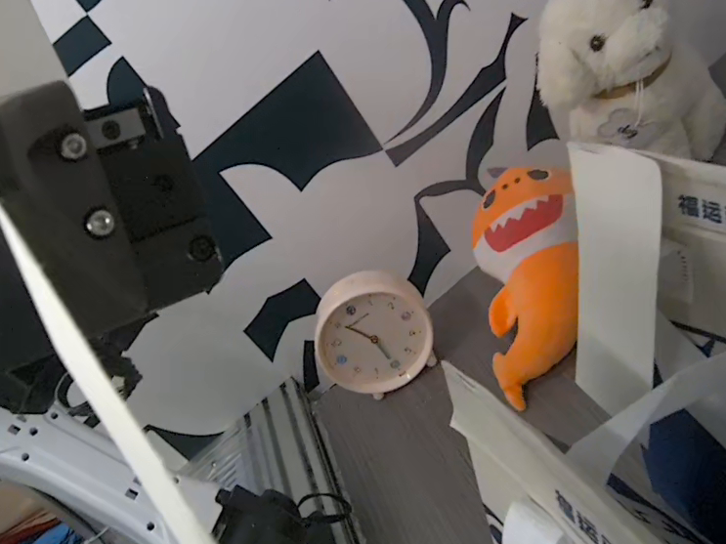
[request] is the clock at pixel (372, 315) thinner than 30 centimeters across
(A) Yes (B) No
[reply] (A)
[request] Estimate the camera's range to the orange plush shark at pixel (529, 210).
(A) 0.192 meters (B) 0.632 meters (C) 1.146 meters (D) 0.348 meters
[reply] (B)
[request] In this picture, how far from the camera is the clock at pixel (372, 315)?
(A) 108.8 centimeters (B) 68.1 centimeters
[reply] (B)
